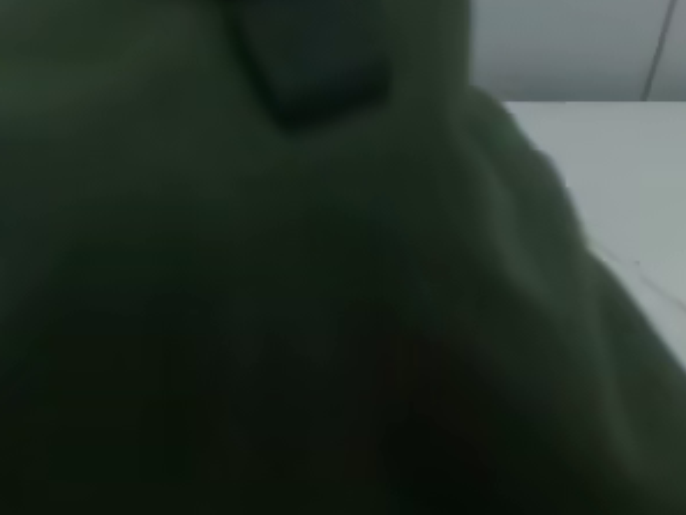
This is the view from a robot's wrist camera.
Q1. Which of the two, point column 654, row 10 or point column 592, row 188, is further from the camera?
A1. Point column 654, row 10.

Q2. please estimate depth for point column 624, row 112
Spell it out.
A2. Eighty-nine centimetres.

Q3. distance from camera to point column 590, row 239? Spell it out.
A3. Sixty-eight centimetres.

